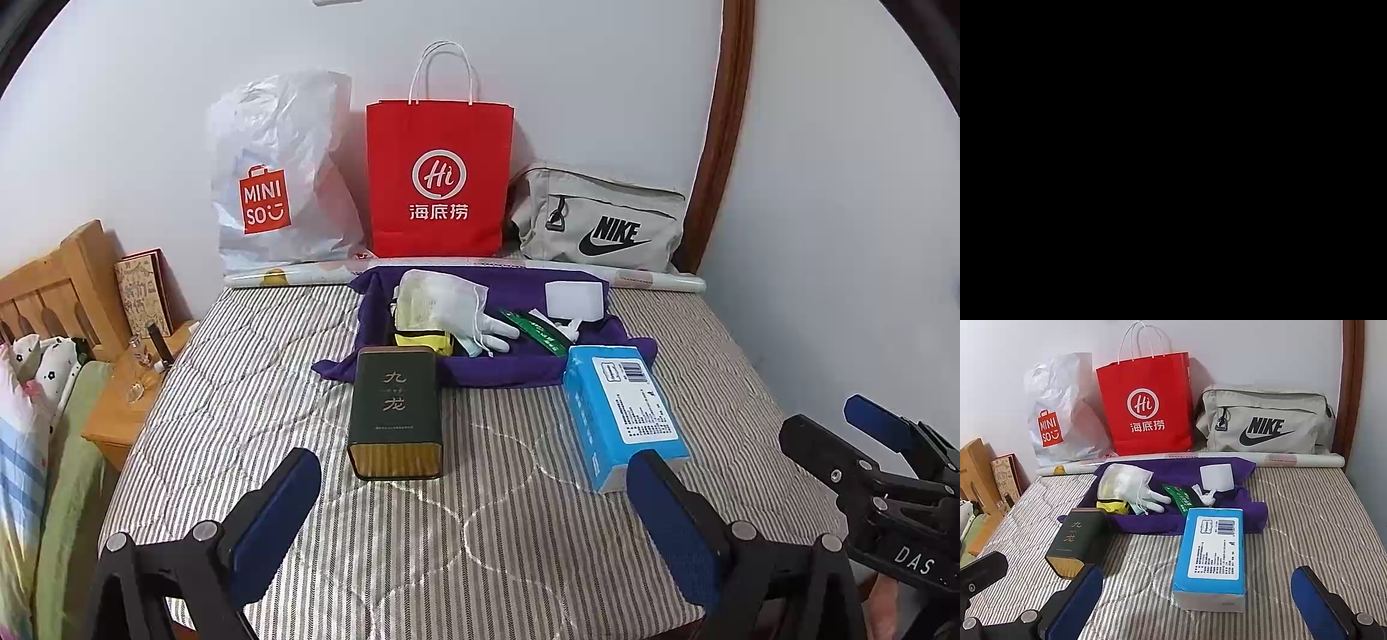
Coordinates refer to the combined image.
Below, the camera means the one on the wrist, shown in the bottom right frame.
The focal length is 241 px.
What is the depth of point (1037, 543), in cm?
42.8
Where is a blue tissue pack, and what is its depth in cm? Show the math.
Position in the image: (1212, 559)
Opposite edges: (1177, 558), (1245, 561)
Apparent size = √((1245 − 1177)² + (561 − 558)²) = 68 px
True size ≈ 9.0 cm
Distance from the camera = focal length × true size / apparent size = 241 × 9.0 / 68 = 31.9 cm
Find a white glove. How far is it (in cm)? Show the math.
Position in the image: (1153, 500)
Opposite edges: (1130, 504), (1143, 469)
Apparent size = √((1143 − 1130)² + (504 − 469)²) = 37 px
True size ≈ 7.6 cm
Distance from the camera = focal length × true size / apparent size = 241 × 7.6 / 37 = 49.5 cm
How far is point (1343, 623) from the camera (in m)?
0.07
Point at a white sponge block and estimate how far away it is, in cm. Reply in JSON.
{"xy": [1216, 477], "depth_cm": 46.2}
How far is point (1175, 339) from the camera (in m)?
0.57
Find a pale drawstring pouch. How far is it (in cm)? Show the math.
Position in the image: (1121, 479)
Opposite edges: (1129, 506), (1143, 469)
Apparent size = √((1143 − 1129)² + (506 − 469)²) = 40 px
True size ≈ 7.9 cm
Distance from the camera = focal length × true size / apparent size = 241 × 7.9 / 40 = 47.6 cm
